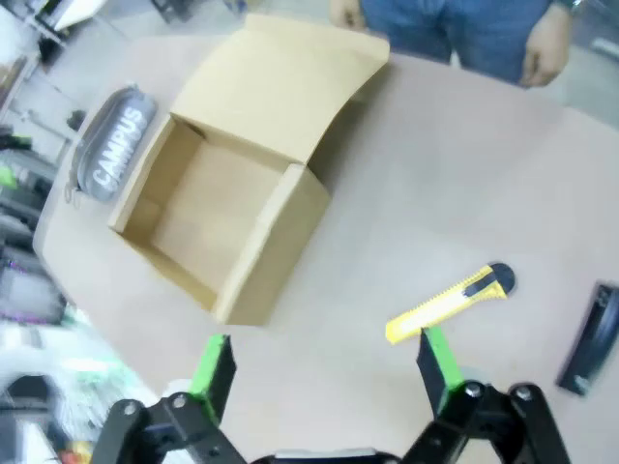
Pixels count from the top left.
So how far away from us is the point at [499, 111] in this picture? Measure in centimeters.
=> 35.7
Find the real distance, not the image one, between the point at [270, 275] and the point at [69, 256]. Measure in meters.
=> 0.532
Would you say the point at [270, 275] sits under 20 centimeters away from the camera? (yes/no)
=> No
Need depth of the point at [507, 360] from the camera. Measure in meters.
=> 0.298
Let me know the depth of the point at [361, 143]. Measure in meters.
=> 0.415
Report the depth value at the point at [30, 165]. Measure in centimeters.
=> 161.7
